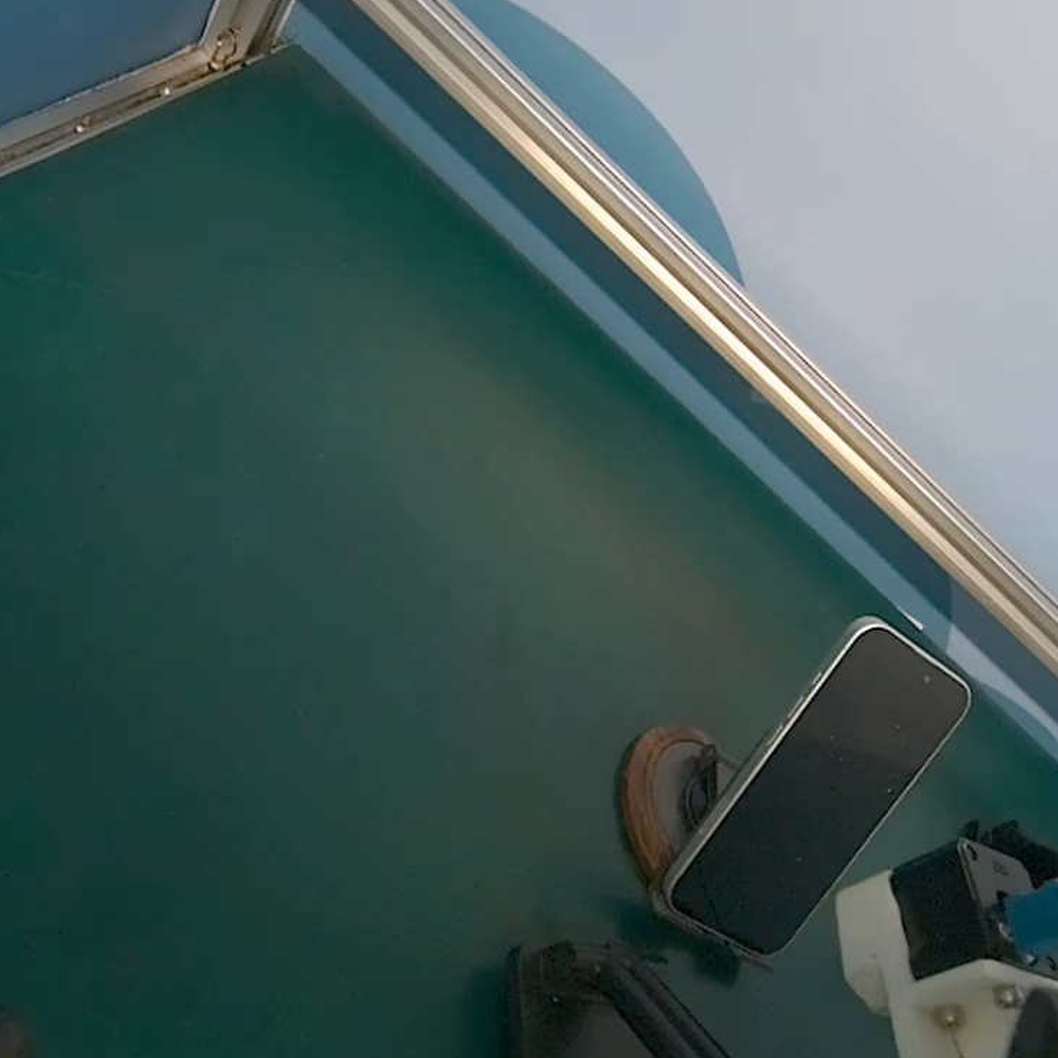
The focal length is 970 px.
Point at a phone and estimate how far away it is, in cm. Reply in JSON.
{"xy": [796, 815], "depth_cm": 40.1}
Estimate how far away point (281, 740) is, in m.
0.351
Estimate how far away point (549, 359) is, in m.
0.577
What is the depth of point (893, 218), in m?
0.567
